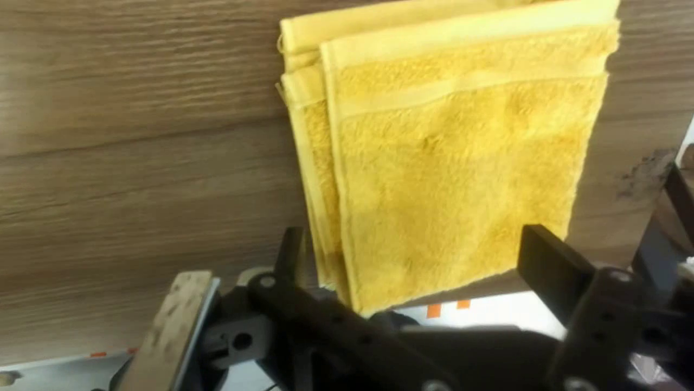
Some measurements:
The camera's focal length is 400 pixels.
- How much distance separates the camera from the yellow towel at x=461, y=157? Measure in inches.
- The camera is 8.7 inches from the yellow towel at x=461, y=157.
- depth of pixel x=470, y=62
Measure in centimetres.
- Roughly 20.3 centimetres from the viewpoint.
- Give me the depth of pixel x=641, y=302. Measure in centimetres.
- Around 10.6 centimetres.
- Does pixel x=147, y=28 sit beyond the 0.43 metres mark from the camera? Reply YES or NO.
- NO
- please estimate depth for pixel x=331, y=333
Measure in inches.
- It's roughly 3.4 inches from the lens.
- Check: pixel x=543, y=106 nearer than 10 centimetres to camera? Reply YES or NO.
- NO
